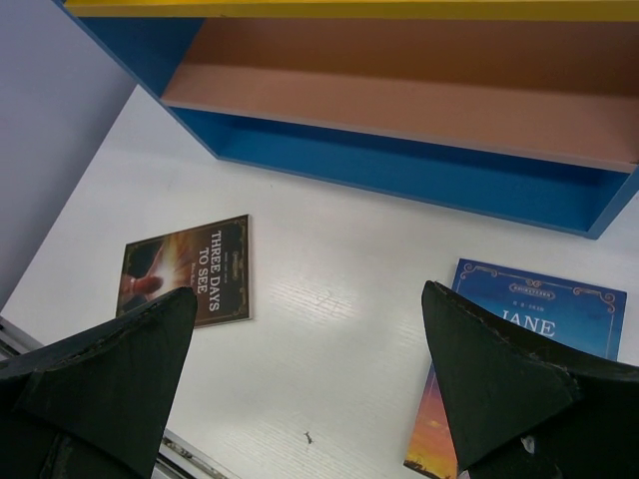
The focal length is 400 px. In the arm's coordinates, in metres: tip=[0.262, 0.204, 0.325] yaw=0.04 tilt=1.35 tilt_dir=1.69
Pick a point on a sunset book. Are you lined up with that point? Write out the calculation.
Sunset book: at (205, 258)
Going straight down, the gripper lands at: (414, 381)
Gap right in the picture: about -0.255 m
Gap up in the picture: about 0.168 m
Picture right, in the arm's axes = (cos(yaw), sin(yaw)) = (cos(0.04), sin(0.04)) = (0.999, 0.040)
Picture up, in the arm's axes = (-sin(yaw), cos(yaw)) = (-0.040, 0.999)
Move = gap right * picture right + gap up * picture up = -0.255 * (0.999, 0.040) + 0.168 * (-0.040, 0.999) = (-0.261, 0.158) m
Target = tip + move = (0.262, 0.204) + (-0.261, 0.158) = (0.001, 0.362) m
Length of the move = sqrt((-0.261)^2 + 0.158^2) = 0.305 m
Lined up (within 0.02 m)? 0.305 >= 0.02, so no
